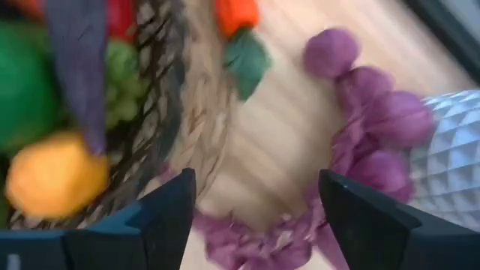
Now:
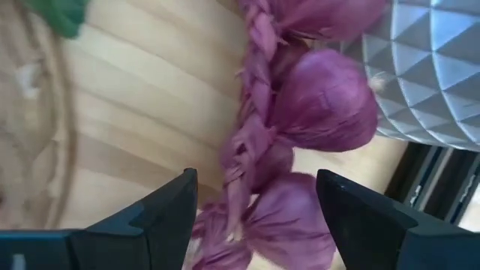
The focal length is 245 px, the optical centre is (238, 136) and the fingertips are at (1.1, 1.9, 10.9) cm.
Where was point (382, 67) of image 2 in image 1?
[421, 167]
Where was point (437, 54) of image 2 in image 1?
[453, 171]
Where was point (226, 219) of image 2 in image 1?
[309, 225]
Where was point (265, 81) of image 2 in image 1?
[353, 157]
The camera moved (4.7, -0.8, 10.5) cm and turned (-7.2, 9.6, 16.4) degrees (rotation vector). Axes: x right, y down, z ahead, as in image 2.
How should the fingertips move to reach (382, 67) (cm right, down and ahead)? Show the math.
Same point in image 1: (421, 167)
Lens distortion: small, but the point shifts too little to triangulate reliably
Depth by eye ~ 11.6 cm
Right of the camera = (x - centre x) * depth / focal length = (382 - 238) * 11.6 / 245 = 6.8 cm
Down from the camera = (y - centre y) * depth / focal length = (67 - 136) * 11.6 / 245 = -3.3 cm
Offset = (right, down, depth) - fingertips = (6.8, -3.3, 11.6) - (1.1, 1.9, 10.9) = (5.7, -5.2, 0.7) cm
Would the fingertips close on that exact spot? no
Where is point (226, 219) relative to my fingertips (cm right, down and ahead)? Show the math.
Same point in image 1: (309, 225)
Lens distortion: small
With the camera's turn undone = (309, 225) rotated by (7.2, -9.6, -16.4) degrees = (281, 173)
Shift in x = 281 - 226 = 55 px
Pixels from centre = 281 - 238 = 43 px
Depth = (focal length * move right - pixels from centre * move ahead) / shift = (245 * 4.7 - 43 * 10.5) / 55 = (1151.5 - 451.5) / 55 = 700 / 55 = 12.7 cm
Right of the camera = (x - centre x) * depth / focal length = (226 - 238) * 12.7 / 245 = -0.6 cm
Down from the camera = (y - centre y) * depth / focal length = (219 - 136) * 12.7 / 245 = 4.3 cm
Offset = (right, down, depth) - fingertips = (-0.6, 4.3, 12.7) - (1.1, 1.9, 10.9) = (-1.7, 2.4, 1.8) cm
Would the fingertips close on that exact spot? no
